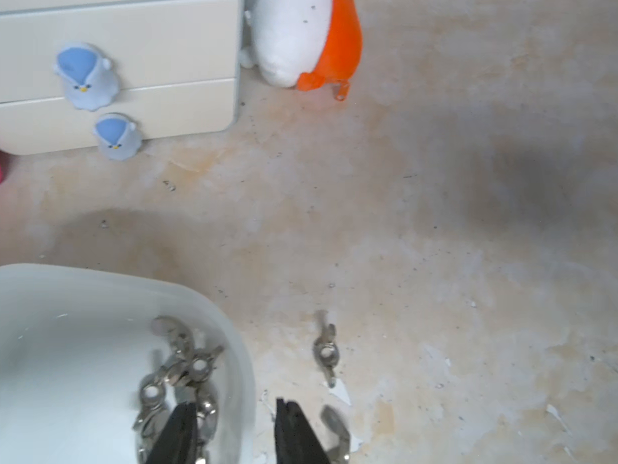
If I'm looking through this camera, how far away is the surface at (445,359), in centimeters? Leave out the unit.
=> 24.5
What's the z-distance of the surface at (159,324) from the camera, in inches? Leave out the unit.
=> 8.0
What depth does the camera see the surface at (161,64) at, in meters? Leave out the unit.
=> 0.182
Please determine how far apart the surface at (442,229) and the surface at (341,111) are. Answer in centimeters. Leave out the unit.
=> 11.5
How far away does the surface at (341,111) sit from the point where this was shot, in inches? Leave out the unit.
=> 11.2
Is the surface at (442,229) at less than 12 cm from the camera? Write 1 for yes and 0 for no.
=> 0
